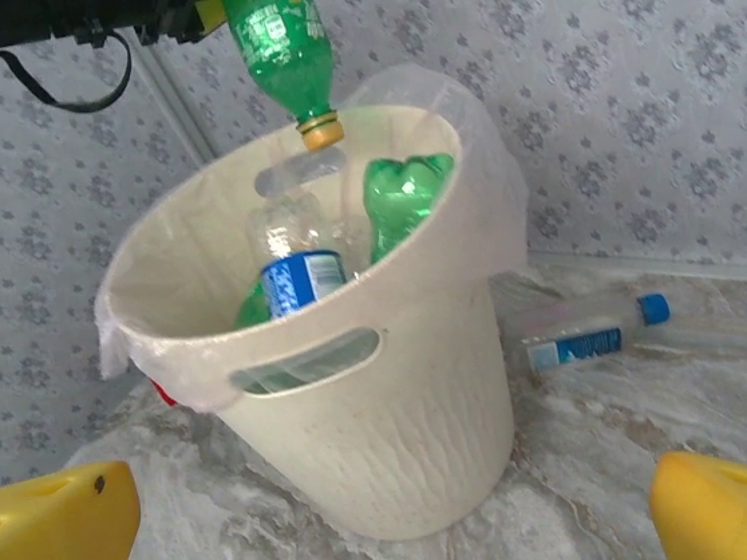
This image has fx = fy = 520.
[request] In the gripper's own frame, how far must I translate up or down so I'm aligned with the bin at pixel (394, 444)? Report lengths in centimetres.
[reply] down by 17.7
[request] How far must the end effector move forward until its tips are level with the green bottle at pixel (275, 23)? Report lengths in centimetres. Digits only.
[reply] 30.8
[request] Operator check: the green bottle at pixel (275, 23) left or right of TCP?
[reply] left
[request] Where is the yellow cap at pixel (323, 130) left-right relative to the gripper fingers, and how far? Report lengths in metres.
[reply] left by 0.046
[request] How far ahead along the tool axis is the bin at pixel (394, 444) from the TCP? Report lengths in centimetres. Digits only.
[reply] 20.5
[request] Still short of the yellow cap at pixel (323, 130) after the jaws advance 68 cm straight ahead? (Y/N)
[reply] N.
